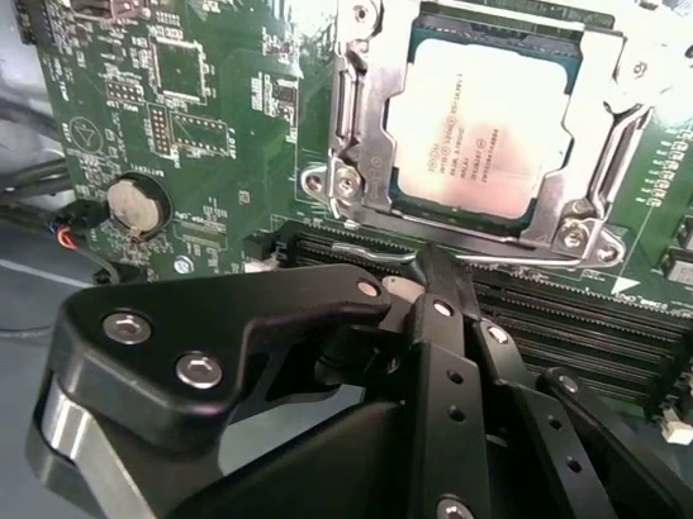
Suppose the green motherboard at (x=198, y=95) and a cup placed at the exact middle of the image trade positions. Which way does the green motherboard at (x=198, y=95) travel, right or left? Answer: right
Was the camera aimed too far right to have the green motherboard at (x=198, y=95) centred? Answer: yes
